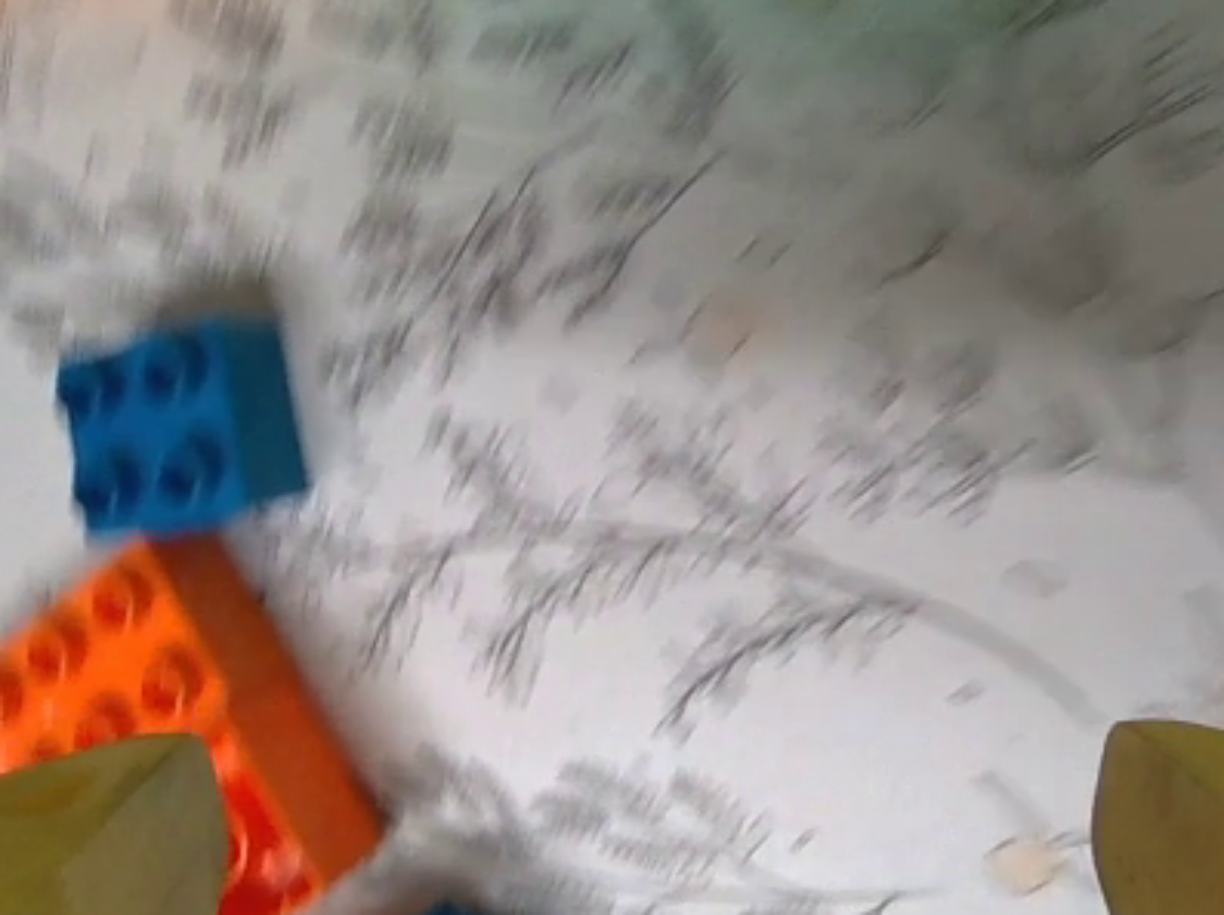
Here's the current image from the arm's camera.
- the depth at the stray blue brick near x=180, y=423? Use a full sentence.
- The stray blue brick near x=180, y=423 lies at roughly 0.191 meters from the camera.
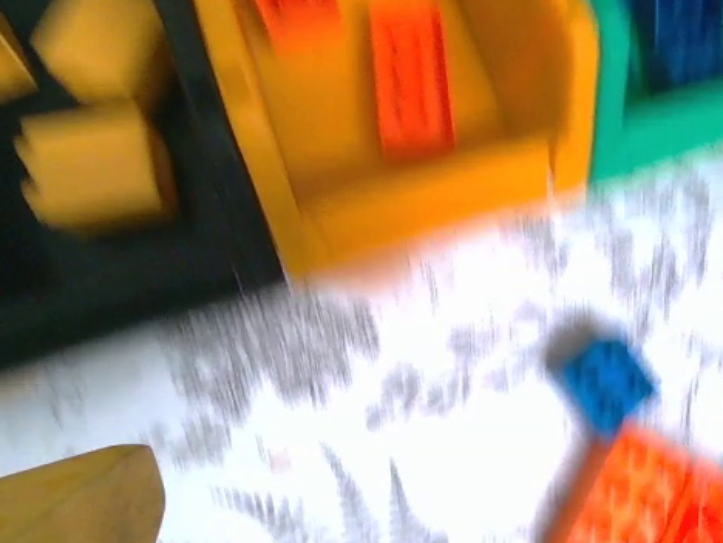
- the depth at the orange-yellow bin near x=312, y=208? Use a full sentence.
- The orange-yellow bin near x=312, y=208 lies at roughly 0.205 meters from the camera.
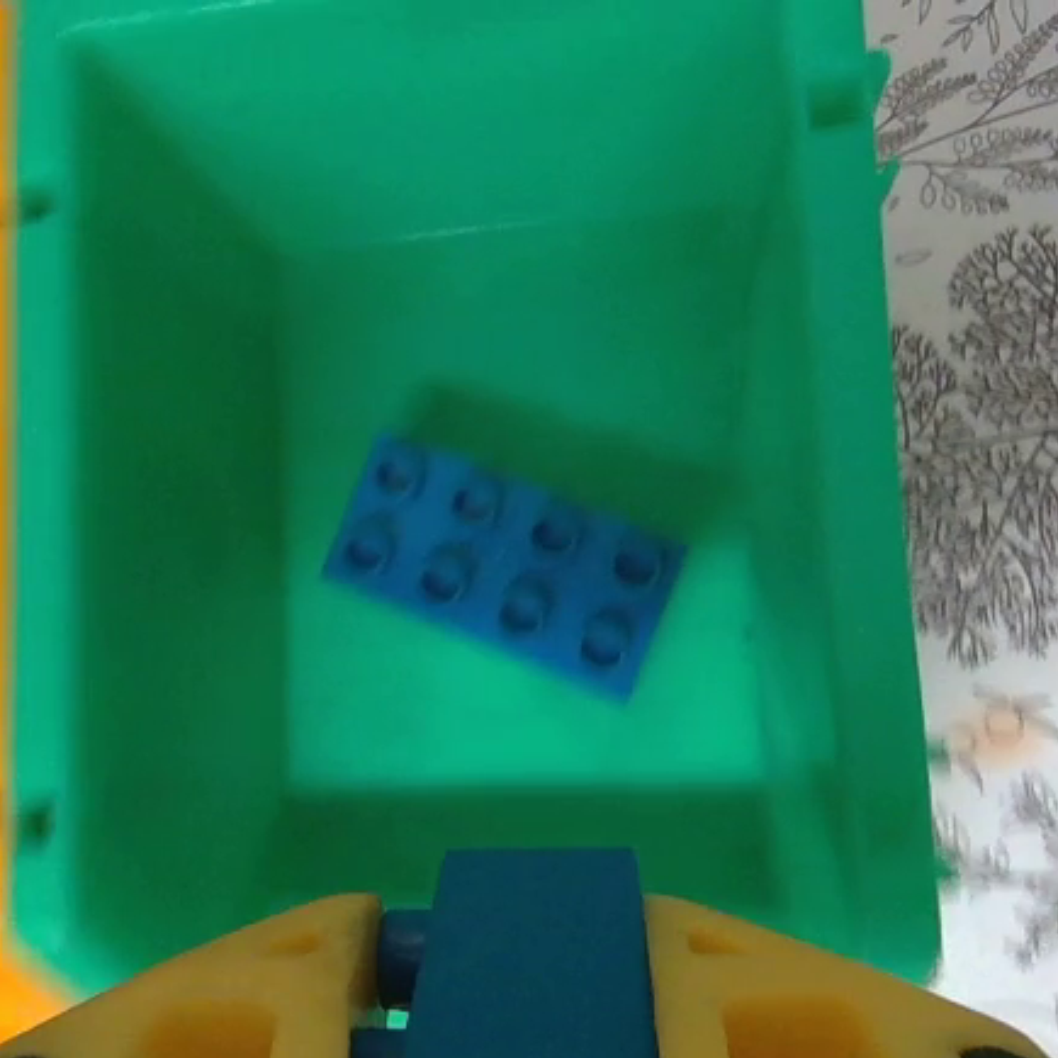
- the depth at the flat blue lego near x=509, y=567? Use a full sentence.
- The flat blue lego near x=509, y=567 lies at roughly 0.177 meters from the camera.
